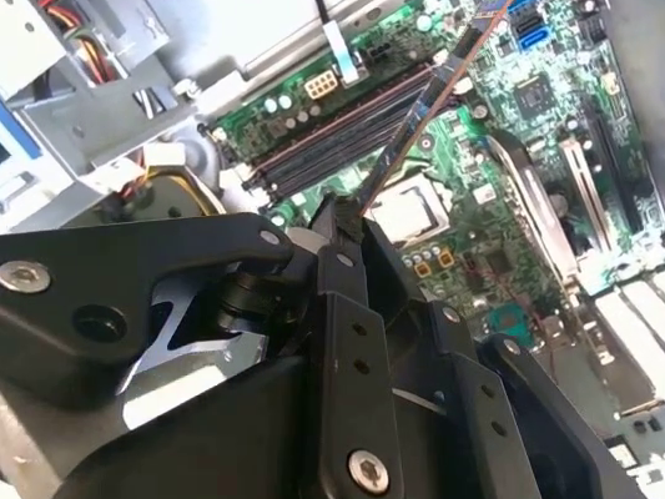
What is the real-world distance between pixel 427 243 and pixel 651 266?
16.4 cm

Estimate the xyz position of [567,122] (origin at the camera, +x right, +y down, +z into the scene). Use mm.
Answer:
(150, -81, 313)

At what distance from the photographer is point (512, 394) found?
10.9cm

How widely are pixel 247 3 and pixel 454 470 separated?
0.317 m

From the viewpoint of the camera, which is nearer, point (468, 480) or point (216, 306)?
point (468, 480)

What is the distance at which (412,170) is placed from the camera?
33.7 cm

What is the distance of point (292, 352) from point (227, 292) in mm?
19

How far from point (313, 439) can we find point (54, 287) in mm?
42

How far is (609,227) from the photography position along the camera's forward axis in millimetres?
333

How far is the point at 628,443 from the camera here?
0.831 ft

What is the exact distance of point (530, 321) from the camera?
36.2 cm

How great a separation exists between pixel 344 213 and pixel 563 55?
23.0 centimetres

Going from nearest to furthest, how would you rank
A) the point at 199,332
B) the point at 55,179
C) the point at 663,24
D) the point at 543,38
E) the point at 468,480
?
the point at 468,480, the point at 199,332, the point at 55,179, the point at 663,24, the point at 543,38

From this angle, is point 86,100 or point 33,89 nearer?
point 33,89

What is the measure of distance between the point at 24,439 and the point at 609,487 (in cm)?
9.2

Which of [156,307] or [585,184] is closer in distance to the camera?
[156,307]

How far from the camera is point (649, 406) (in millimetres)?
272

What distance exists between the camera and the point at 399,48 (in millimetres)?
304

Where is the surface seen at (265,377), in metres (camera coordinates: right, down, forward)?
(-0.011, 0.020, 0.078)

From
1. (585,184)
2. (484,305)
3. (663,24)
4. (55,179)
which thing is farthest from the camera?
(484,305)

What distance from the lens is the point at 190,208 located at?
0.376 meters

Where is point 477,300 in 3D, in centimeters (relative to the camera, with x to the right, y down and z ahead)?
(11.2, 3.9, 37.9)

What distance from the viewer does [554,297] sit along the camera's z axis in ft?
1.199
